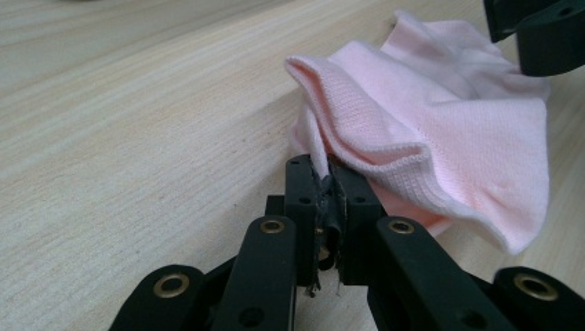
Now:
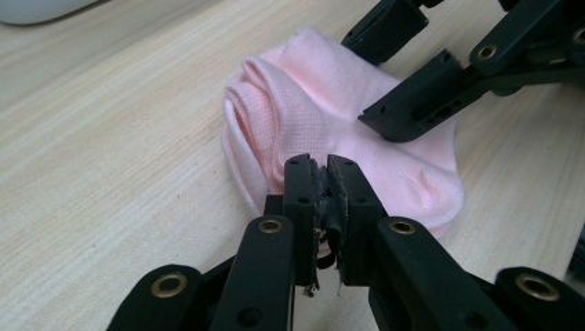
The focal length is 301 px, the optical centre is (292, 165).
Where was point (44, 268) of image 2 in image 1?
[78, 273]
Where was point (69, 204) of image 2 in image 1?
[110, 200]
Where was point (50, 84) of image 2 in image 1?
[93, 63]
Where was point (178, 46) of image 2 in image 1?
[233, 43]
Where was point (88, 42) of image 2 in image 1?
[137, 24]
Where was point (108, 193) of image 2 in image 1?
[155, 192]
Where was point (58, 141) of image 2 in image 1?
[99, 126]
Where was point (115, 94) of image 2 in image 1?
[165, 83]
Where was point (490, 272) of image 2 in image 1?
hidden
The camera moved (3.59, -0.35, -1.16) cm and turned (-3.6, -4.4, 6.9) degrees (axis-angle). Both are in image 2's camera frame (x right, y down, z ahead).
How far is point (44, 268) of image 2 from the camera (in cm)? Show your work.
Same point in image 1: (78, 273)
Lens distortion: small
Corrected for the turn = (78, 273) rotated by (3.6, 4.4, -6.9) degrees = (127, 269)
Parallax in x = 127 - 44 = 83 px
Pixels from centre = 127 - 292 = -165 px
Depth = (focal length · move right - pixels from centre · move ahead) / parallax = (301 · 3.59 - (-165) · (-1.16)) / 83 = (1080.59 - 191.4) / 83 = 889.19 / 83 = 10.7 cm
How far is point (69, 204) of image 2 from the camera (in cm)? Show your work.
Same point in image 1: (110, 200)
Lens distortion: small
Corrected for the turn = (110, 200) rotated by (3.6, 4.4, -6.9) degrees = (145, 199)
Parallax in x = 145 - 69 = 76 px
Pixels from centre = 145 - 292 = -147 px
Depth = (focal length · move right - pixels from centre · move ahead) / parallax = (301 · 3.59 - (-147) · (-1.16)) / 76 = (1080.59 - 170.52) / 76 = 910.07 / 76 = 12.0 cm
